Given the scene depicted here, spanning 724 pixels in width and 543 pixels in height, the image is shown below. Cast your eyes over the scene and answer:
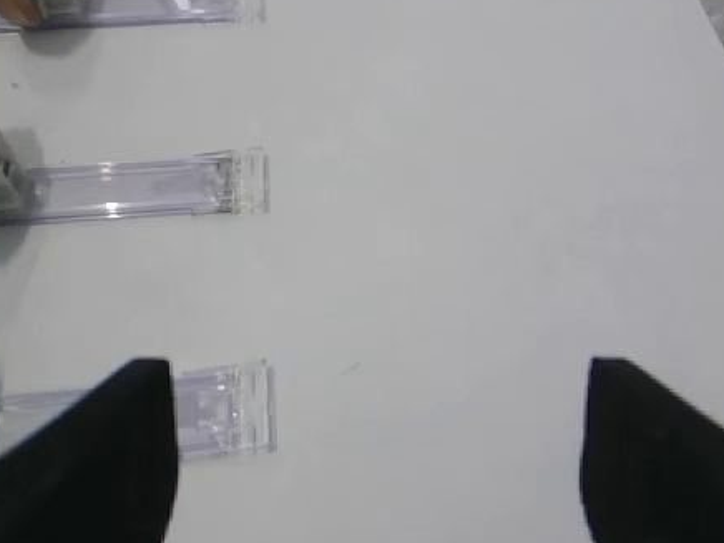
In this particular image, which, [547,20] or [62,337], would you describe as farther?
[547,20]

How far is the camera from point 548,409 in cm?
34.3

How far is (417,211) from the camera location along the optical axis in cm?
40.4

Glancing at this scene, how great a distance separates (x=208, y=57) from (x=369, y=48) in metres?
0.094

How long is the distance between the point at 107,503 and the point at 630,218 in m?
0.349

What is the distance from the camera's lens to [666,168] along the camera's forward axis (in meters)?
0.419

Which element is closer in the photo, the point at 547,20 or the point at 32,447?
the point at 32,447

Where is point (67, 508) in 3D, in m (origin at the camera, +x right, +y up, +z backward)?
(-0.030, -0.024, -0.085)

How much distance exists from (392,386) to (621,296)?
0.382 ft

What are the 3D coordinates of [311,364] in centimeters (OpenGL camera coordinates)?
(-2.2, -4.1, -35.6)

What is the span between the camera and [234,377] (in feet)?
1.157

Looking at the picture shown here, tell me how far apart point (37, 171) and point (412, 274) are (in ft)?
0.657

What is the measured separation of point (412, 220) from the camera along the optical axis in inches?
15.78

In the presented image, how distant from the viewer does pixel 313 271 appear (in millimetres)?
383

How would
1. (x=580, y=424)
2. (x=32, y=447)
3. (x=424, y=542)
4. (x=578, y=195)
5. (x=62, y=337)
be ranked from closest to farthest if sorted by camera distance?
1. (x=32, y=447)
2. (x=424, y=542)
3. (x=580, y=424)
4. (x=62, y=337)
5. (x=578, y=195)

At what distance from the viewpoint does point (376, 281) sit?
1.247ft

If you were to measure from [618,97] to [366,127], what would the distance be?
0.143 m

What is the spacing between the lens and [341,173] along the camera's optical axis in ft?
1.371

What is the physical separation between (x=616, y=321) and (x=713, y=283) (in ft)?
0.174

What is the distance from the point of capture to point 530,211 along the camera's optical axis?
40.3cm

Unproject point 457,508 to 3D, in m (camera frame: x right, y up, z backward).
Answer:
(0.037, -0.093, -0.320)

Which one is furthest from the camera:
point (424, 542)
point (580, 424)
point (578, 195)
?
point (578, 195)

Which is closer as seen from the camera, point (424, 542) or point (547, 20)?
point (424, 542)
